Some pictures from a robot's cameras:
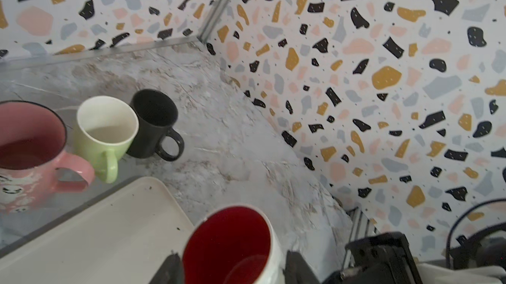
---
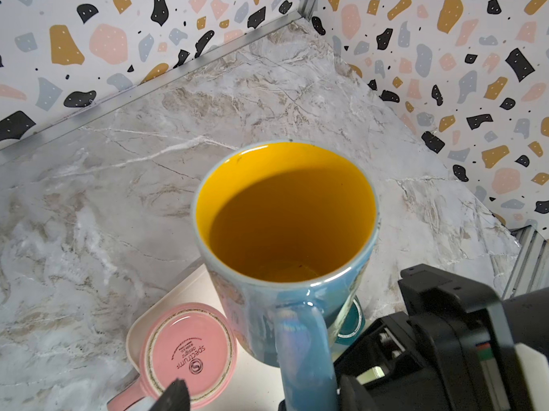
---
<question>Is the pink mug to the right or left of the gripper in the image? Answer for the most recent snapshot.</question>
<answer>Left.</answer>
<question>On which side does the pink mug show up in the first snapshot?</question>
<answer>Left.</answer>
